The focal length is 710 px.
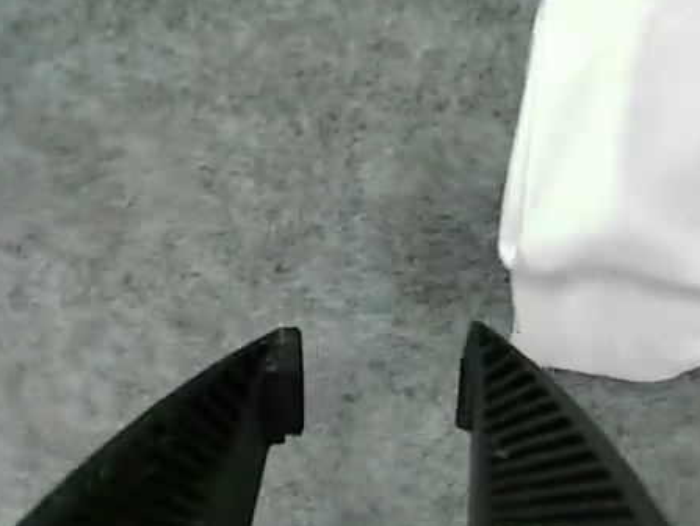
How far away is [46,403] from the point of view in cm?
16.7

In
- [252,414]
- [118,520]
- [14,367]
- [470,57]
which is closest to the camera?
[118,520]

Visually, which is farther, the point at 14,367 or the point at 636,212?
the point at 14,367

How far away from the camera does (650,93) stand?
5.06 inches

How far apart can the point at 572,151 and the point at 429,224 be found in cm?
3.0

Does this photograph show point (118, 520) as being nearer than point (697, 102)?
Yes

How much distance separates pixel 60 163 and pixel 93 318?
3.5 cm

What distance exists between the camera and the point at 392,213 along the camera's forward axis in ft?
0.47

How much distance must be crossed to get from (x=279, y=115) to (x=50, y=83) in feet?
0.16

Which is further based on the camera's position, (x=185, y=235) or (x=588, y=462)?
(x=185, y=235)

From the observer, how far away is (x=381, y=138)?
138mm

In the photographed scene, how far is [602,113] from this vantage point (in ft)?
0.43

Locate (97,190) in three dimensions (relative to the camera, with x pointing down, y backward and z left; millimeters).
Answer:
(-15, -149, 53)

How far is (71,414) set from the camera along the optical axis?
0.550ft

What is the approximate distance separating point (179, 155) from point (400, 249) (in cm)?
4.9

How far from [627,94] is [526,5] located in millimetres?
24

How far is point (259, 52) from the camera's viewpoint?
136 mm

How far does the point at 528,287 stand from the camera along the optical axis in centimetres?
14.4

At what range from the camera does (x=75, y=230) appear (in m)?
0.15

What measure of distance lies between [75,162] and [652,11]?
0.377 feet

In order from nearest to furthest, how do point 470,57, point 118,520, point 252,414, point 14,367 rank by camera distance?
point 118,520
point 252,414
point 470,57
point 14,367

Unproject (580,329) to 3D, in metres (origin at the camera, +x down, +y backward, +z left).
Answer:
(0.013, -0.145, -0.046)

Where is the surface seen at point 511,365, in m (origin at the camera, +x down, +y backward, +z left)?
(0.017, -0.118, -0.026)
